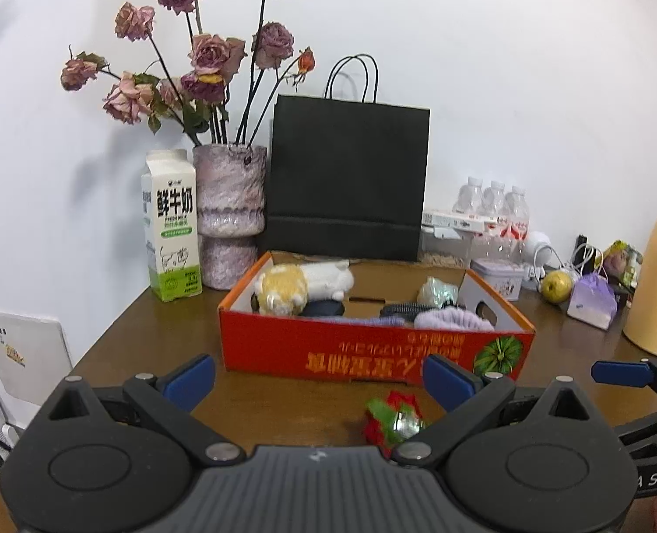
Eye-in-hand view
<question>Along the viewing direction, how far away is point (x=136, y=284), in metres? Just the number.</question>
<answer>0.627</answer>
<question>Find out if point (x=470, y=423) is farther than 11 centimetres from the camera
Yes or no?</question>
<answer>no</answer>
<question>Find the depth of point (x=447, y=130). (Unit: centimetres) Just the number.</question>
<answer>61.3</answer>
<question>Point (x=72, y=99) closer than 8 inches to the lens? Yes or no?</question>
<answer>no</answer>
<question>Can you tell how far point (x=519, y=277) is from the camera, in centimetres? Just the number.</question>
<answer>57.4</answer>
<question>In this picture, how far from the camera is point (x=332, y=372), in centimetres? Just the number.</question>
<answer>31.3</answer>
